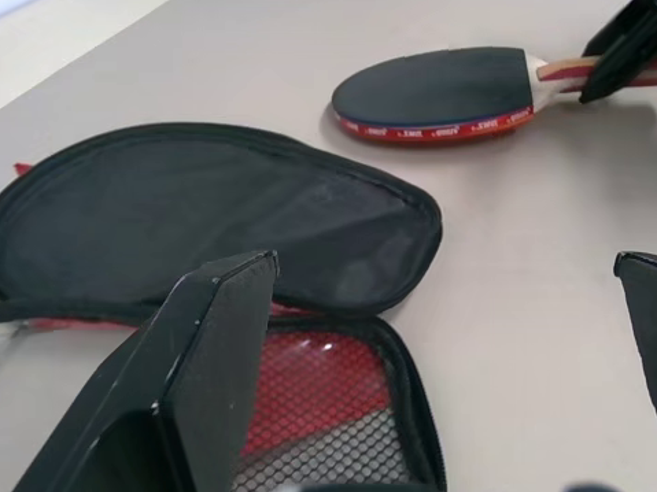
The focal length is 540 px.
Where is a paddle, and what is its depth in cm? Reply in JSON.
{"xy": [438, 93], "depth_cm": 40.1}
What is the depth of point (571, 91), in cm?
39.1
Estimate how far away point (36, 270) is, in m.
0.293
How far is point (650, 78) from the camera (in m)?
0.376
